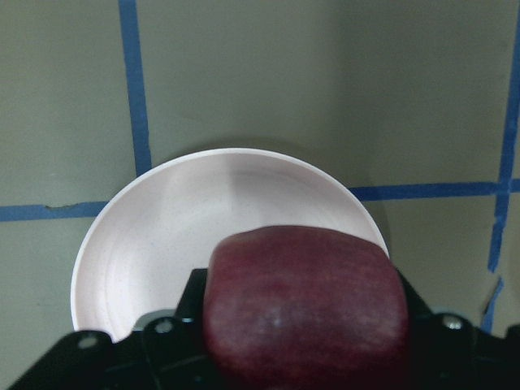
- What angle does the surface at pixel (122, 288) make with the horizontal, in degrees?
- 14 deg
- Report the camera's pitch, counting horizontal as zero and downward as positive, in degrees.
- 76 deg
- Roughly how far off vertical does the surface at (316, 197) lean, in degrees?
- 57 deg
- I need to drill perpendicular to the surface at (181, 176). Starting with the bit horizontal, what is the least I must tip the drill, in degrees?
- 60 deg
